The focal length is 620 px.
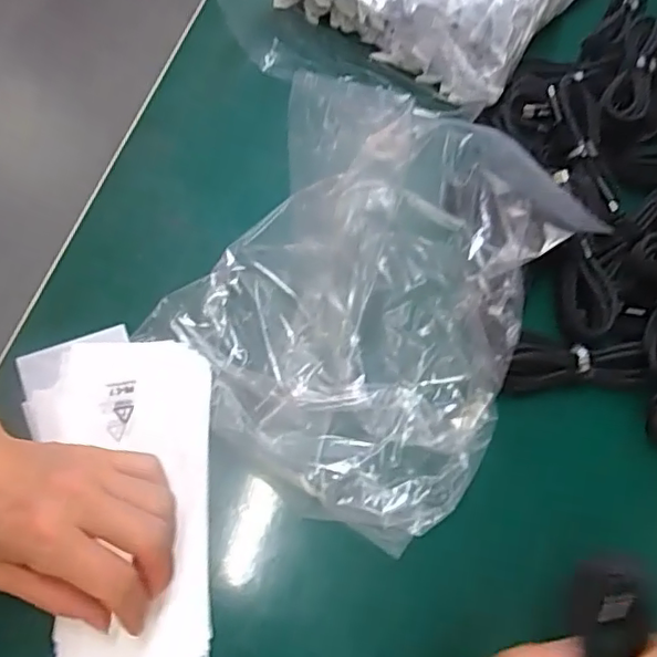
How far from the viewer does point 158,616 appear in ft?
1.056

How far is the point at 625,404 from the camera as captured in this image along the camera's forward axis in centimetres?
38.2

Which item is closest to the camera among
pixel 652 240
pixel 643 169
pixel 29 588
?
pixel 29 588

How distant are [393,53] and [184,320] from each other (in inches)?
10.39

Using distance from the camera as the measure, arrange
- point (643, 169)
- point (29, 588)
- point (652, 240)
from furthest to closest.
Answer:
1. point (643, 169)
2. point (652, 240)
3. point (29, 588)

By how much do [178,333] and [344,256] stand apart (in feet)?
0.410

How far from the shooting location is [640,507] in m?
0.367

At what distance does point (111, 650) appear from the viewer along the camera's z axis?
0.314 meters

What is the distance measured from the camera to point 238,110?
1.561 ft

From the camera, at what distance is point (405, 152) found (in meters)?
0.358

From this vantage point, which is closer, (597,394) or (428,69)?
(597,394)

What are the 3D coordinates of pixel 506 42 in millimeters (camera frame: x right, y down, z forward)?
(119, -192, 432)

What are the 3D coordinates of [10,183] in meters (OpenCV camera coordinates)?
(-1.042, -0.472, 2.016)

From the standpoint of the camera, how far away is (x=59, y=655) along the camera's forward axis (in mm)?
312

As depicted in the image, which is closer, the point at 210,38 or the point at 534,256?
the point at 534,256

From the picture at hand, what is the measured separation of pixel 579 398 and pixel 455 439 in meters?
0.086

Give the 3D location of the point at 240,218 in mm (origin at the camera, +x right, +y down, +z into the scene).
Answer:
(-63, -76, 435)

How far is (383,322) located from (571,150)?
0.170m

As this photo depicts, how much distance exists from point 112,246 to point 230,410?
0.145 m

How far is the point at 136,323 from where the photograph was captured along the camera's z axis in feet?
1.293

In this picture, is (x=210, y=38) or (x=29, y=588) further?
(x=210, y=38)

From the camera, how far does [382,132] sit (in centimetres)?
35.0

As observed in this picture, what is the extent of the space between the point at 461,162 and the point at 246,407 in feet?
0.618
